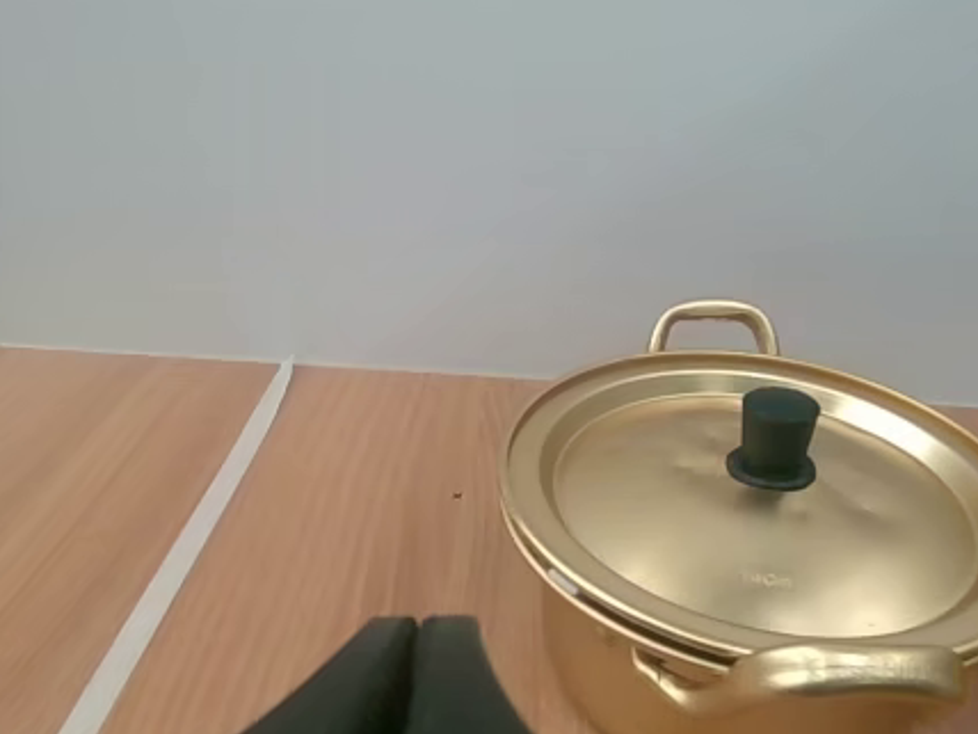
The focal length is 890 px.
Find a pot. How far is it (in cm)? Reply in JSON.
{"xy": [780, 554], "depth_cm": 25.3}
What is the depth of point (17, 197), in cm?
44.9
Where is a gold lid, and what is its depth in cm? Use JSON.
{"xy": [917, 545], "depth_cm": 26.4}
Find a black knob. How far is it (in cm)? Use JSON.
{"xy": [780, 417], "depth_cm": 26.8}
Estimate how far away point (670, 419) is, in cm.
31.9
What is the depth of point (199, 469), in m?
0.404
